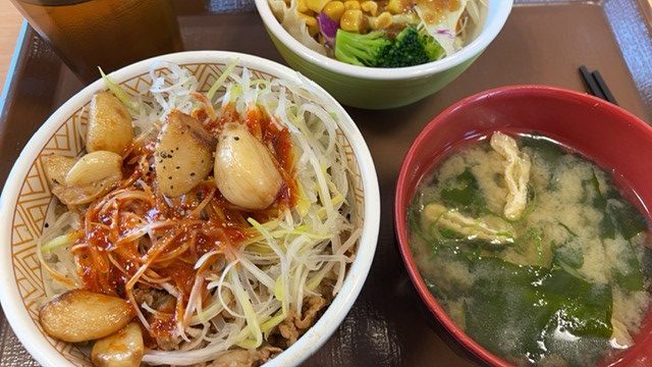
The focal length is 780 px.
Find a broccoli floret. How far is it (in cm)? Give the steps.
Pixel: (412, 49)
Edges: (382, 58), (437, 43)
Size in the image = √((437 − 382)² + (58 − 43)²) = 57 px
True size ≈ 2.4 cm
Distance = focal length × true size / size in the image = 780 × 2.4 / 57 = 32.8 cm
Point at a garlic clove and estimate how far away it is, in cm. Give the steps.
Pixel: (246, 169)
Edges: (225, 125), (263, 208)
Size in the image = √((263 − 225)² + (208 − 125)²) = 91 px
True size ≈ 3.0 cm
Distance = focal length × true size / size in the image = 780 × 3.0 / 91 = 25.7 cm
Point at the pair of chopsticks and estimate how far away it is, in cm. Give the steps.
Pixel: (596, 85)
Edges: (580, 66), (615, 104)
Size in the image = √((615 − 580)² + (104 − 66)²) = 52 px
True size ≈ 2.3 cm
Distance = focal length × true size / size in the image = 780 × 2.3 / 52 = 34.5 cm
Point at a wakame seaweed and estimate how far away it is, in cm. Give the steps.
Pixel: (464, 194)
Edges: (450, 179), (482, 212)
Size in the image = √((482 − 450)² + (212 − 179)²) = 46 px
True size ≈ 1.7 cm
Distance = focal length × true size / size in the image = 780 × 1.7 / 46 = 28.8 cm
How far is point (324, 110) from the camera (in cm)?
28.8
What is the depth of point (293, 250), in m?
0.265
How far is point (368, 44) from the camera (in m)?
0.325
